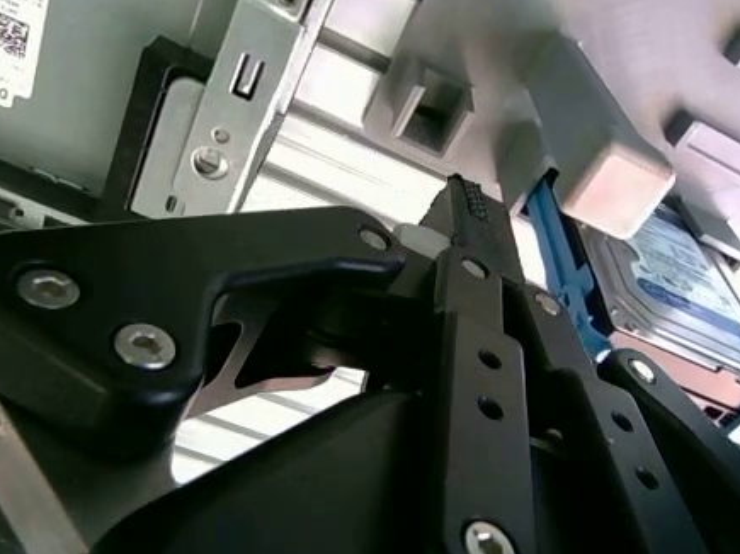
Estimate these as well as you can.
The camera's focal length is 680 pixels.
the holder at (594, 135) → the disk at (691, 289) length:
10 cm
the disk at (691, 289) distance from viewpoint:
27 cm
the holder at (594, 135) depth estimate:
21 cm
point-to-point distance the point at (111, 423)–the point at (271, 77):
12 cm
the point at (271, 77) z distance from camera:
17 cm
deeper object, the point at (717, 48) vs the point at (320, 153):
The point at (320, 153)
camera range to the point at (535, 495):
7 cm
